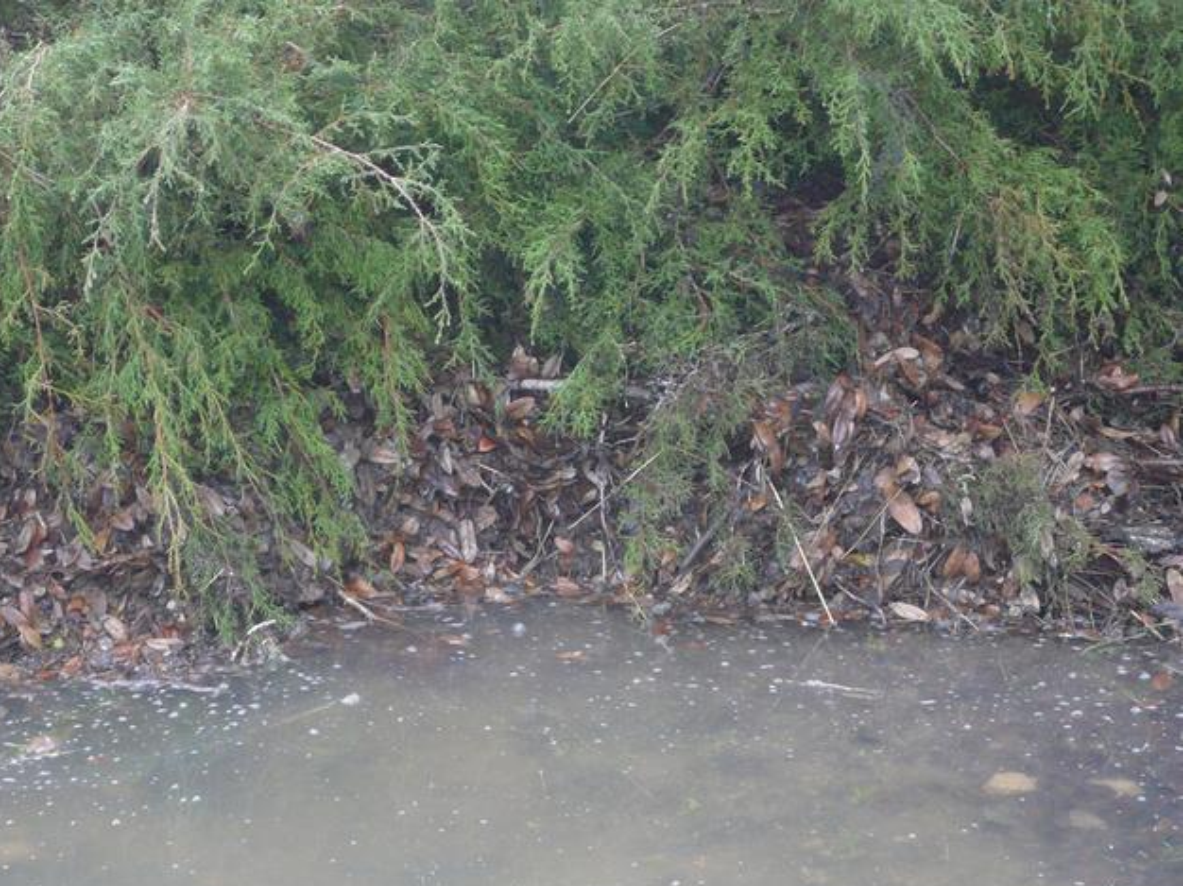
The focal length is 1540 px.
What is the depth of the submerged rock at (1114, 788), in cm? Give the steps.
Edges: (1091, 784), (1141, 788)
Actual size ≈ 13.1 cm
Size in the image = sqrt((1141 - 1091)^2 + (788 - 784)^2) = 50 px
Distance = focal length * actual size / size in the image = 1540 * 13.1 / 50 = 403.5 cm
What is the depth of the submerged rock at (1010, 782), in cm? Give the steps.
Edges: (983, 784), (1037, 784)
Actual size ≈ 14.2 cm
Size in the image = 1037 - 983 = 54 px
Distance = focal length * actual size / size in the image = 1540 * 14.2 / 54 = 405.0 cm
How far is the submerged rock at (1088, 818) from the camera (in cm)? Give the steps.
Edges: (1068, 819), (1107, 826)
Actual size ≈ 10.0 cm
Size in the image = sqrt((1107 - 1068)^2 + (826 - 819)^2) = 40 px
Distance = focal length * actual size / size in the image = 1540 * 10.0 / 40 = 385.0 cm
